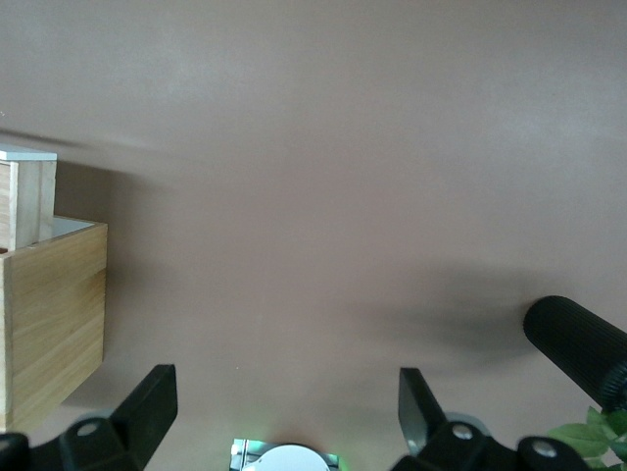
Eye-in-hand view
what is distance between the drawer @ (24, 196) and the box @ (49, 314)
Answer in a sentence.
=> The box @ (49, 314) lies at a distance from the drawer @ (24, 196) of about 16.3 cm.
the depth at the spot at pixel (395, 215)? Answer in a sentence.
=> The distance between the lens and the spot at pixel (395, 215) is 59.8 cm.
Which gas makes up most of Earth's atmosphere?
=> Nitrogen makes up most of Earth's atmosphere.
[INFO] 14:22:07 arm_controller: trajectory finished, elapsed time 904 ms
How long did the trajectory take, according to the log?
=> The log says the trajectory took 904 ms.
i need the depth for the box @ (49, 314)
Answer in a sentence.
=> The camera sees the box @ (49, 314) at a depth of 50.1 cm.
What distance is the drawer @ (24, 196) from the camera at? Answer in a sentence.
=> The drawer @ (24, 196) has a depth from the camera of 43.9 cm.
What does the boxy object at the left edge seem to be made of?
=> It seems to be made mostly of light-coloured wood.
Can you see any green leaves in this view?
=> Yes, there are green leaves near the lower right corner.
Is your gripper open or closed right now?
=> My gripper is open, with its two black fingers apart.
